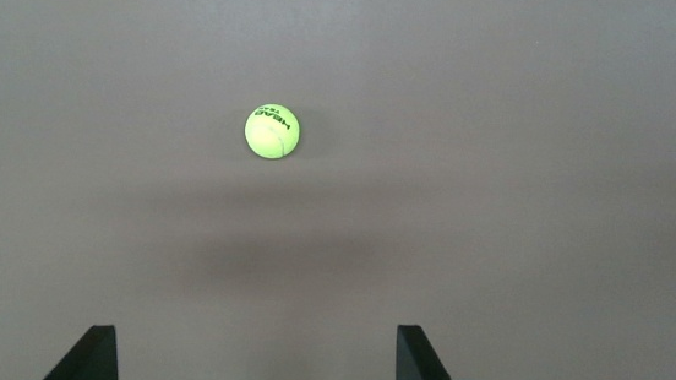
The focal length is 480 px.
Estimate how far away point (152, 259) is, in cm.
64.6
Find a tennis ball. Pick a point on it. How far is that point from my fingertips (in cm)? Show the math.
Where the fingertips would meet: at (258, 333), depth ≈ 16.4 cm
Tennis ball: at (272, 124), depth ≈ 56.0 cm
Ahead = object depth - fingertip depth = 56.0 - 16.4 = 39.6 cm
Right of the fingertips ≈ -0.8 cm
Down from the fingertips ≈ -9.7 cm
Straight-line distance = √(ahead² + right² + down²) = √(39.6² + (-0.8)² + (-9.7)²) = 40.8 cm
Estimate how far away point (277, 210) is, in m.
0.63
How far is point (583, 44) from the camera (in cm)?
59.3
